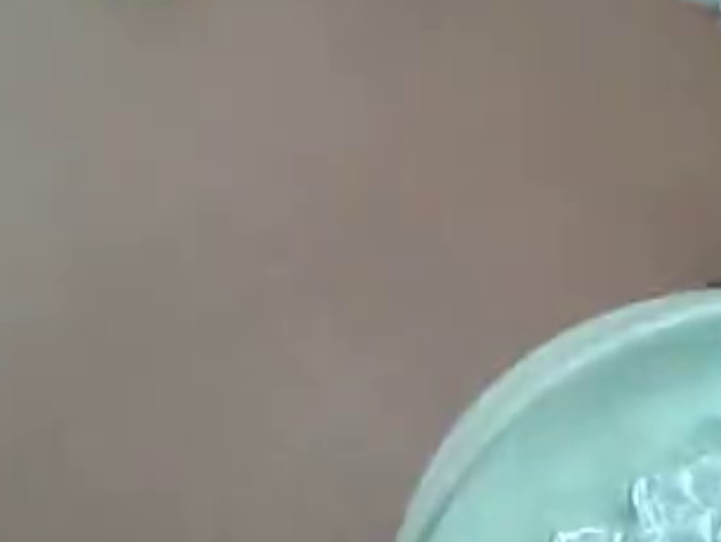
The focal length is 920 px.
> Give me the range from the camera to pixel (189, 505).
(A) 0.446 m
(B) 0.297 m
(A)
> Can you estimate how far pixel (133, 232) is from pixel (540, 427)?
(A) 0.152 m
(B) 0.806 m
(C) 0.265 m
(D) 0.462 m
(D)
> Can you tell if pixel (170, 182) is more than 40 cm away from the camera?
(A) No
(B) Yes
(B)
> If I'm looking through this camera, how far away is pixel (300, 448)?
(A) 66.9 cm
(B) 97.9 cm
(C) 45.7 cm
(C)
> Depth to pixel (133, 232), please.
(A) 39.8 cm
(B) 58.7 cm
(B)
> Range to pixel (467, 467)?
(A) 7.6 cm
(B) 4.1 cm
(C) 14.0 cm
(C)
